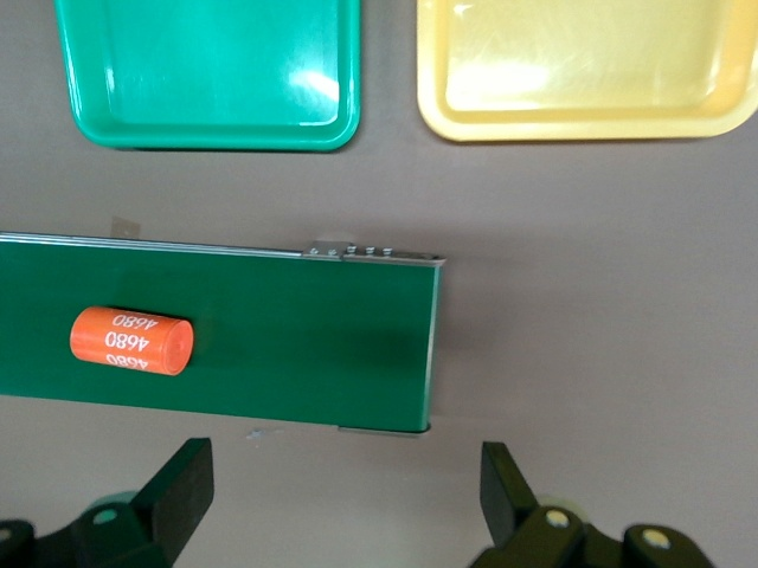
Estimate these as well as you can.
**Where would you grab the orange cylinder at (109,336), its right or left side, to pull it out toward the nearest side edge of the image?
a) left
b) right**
a) left

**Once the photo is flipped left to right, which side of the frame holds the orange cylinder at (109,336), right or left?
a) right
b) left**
a) right

